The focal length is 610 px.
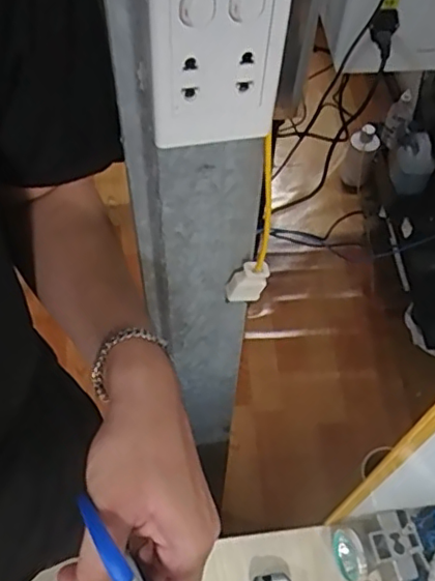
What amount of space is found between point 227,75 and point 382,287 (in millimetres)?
1600

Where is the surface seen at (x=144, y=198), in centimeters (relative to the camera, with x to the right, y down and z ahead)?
(-5.4, -6.7, 44.7)

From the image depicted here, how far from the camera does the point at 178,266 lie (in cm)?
52.6

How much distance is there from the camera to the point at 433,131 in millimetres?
1552

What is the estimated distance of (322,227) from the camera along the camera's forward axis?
204.6 cm

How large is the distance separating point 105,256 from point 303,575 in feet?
1.511

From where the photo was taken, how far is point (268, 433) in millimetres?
1600

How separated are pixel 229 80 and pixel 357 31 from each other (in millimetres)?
842

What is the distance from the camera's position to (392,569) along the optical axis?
0.678 meters

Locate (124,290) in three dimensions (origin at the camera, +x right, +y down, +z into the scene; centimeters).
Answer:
(-6.7, 0.0, 43.6)

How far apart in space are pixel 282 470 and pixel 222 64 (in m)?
1.357

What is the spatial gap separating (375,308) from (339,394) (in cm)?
31.6

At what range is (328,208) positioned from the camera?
2.048 meters

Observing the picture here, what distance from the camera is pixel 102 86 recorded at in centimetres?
40.5

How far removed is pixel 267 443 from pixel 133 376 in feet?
4.195

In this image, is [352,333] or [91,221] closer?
[91,221]

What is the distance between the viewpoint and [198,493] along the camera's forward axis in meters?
0.346

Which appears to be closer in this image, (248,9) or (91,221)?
(248,9)

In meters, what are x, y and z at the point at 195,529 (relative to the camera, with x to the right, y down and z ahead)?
(-0.012, 0.133, 0.331)

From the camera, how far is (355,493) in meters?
0.697

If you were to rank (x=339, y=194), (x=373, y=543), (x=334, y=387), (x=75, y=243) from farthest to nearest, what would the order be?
(x=339, y=194) > (x=334, y=387) > (x=373, y=543) > (x=75, y=243)

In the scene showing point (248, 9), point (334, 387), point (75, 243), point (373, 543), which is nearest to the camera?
point (248, 9)

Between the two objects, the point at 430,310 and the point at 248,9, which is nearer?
the point at 248,9
